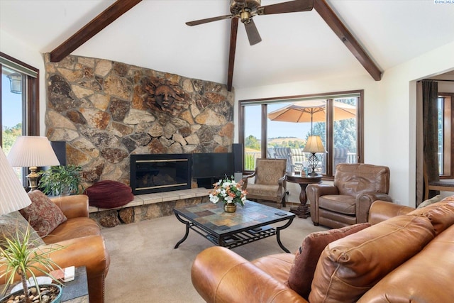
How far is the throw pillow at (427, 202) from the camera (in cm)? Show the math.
Edges: (417, 207), (441, 197)
Real size ≈ 22.9 cm
Apparent size = √((441 − 417)² + (207 − 197)²) = 26 px
Focal length ≈ 240 px
Depth = focal length × real size / apparent size = 240 × 22.9 / 26 = 211.4 cm
